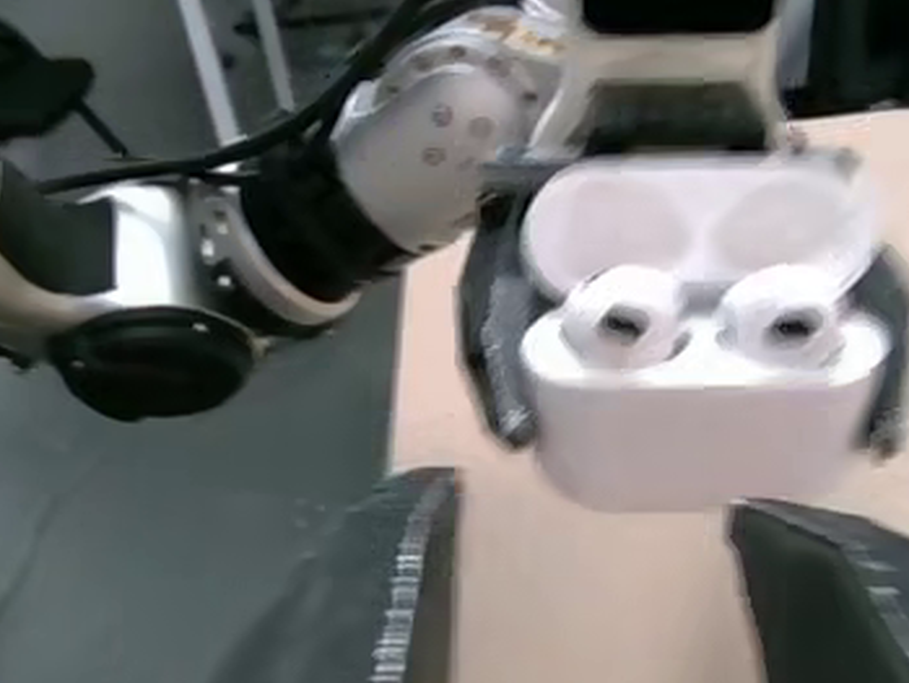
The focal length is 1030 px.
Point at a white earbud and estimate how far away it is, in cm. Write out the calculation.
Position in the image: (622, 320)
Edge pixels: (562, 318), (681, 318)
Span in the image = 681 - 562 = 119 px
True span ≈ 1.6 cm
Depth = focal length * true span / span in the image = 1030 * 1.6 / 119 = 13.8 cm
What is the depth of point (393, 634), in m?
0.066
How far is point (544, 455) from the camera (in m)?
0.152
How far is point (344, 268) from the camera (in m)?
0.329
